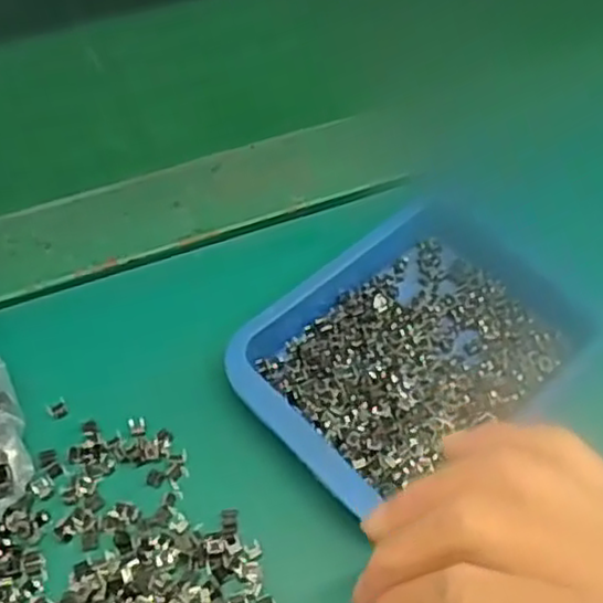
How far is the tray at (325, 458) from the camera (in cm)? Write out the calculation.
Opposite edges: (279, 438), (507, 253)
True size ≈ 13.7 cm
Apparent size = √((507 - 279)² + (438 - 253)²) = 294 px
Focal length ≈ 770 px
Depth = focal length × true size / apparent size = 770 × 13.7 / 294 = 35.9 cm
